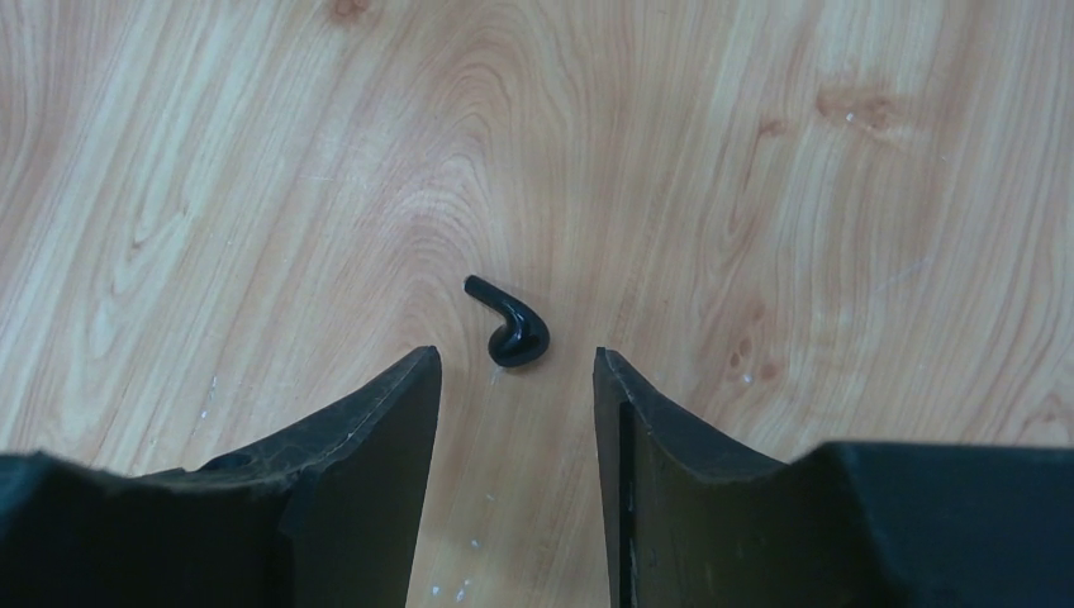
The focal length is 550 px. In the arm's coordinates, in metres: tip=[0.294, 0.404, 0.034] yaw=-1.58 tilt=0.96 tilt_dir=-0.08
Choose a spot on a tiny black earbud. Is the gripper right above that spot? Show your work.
Tiny black earbud: at (519, 341)
Going straight down, the gripper lands at: (507, 364)
Offset right in the image ≈ 0.004 m
Offset up in the image ≈ 0.007 m
Image right, in the arm's axes = (cos(yaw), sin(yaw)) = (cos(-1.58), sin(-1.58)) = (-0.009, -1.000)
Image up, in the arm's axes = (-sin(yaw), cos(yaw)) = (1.000, -0.009)
Move = offset right × image right + offset up × image up = 0.004 × (-0.009, -1.000) + 0.007 × (1.000, -0.009) = (0.007, -0.004) m
Target = tip + move = (0.294, 0.404) + (0.007, -0.004) = (0.301, 0.400) m
Distance to move = √(0.007² + (-0.004)²) = 0.008 m
Lined up (within 0.02 m)? 0.008 < 0.02, so yes
